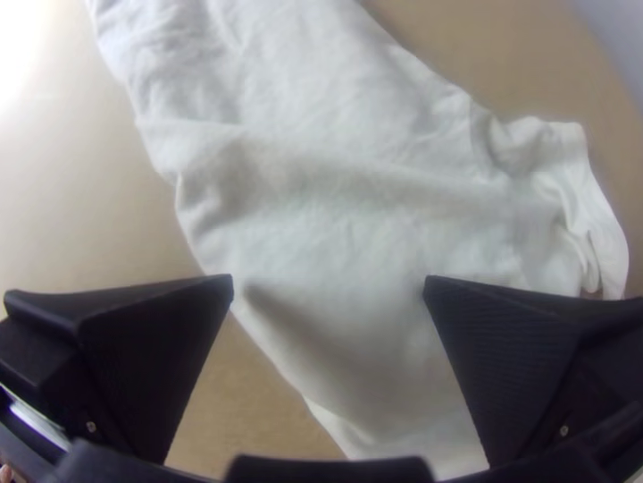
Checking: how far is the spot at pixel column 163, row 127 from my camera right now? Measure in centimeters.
11.8 centimeters
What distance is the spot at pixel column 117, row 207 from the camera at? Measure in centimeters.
15.2 centimeters
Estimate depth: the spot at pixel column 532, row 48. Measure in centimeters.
14.7 centimeters
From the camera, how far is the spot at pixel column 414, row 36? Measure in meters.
0.147 meters
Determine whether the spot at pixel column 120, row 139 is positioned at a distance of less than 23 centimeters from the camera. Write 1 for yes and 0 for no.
1
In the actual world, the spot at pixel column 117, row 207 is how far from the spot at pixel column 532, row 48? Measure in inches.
11.6 inches
